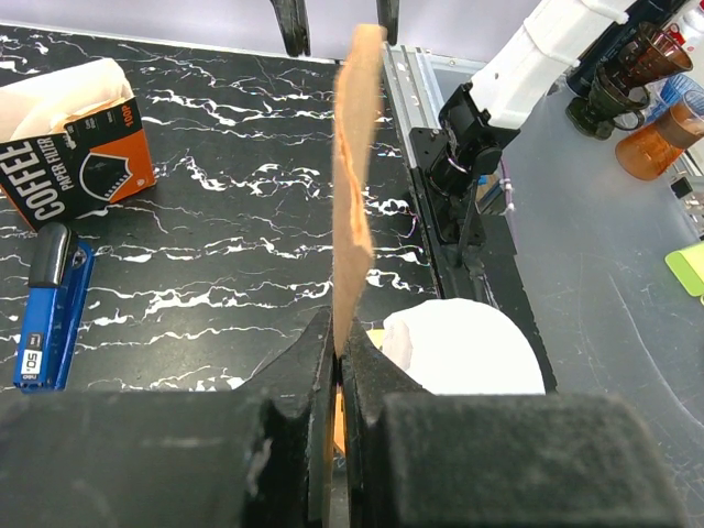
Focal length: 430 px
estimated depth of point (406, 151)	63 centimeters
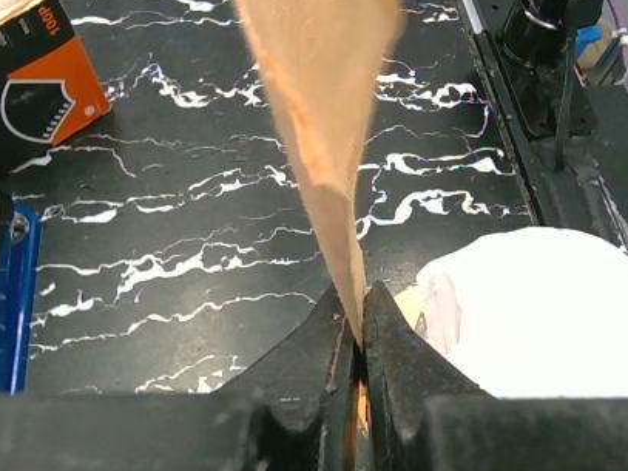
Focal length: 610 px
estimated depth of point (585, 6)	45 centimeters
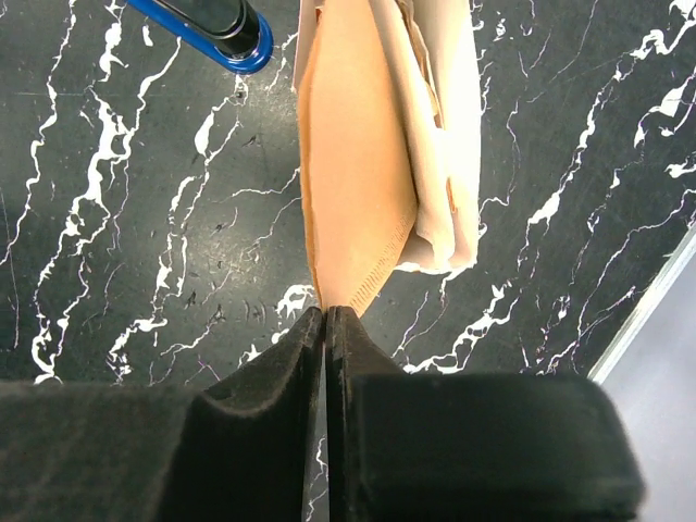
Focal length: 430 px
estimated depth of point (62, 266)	29 centimeters
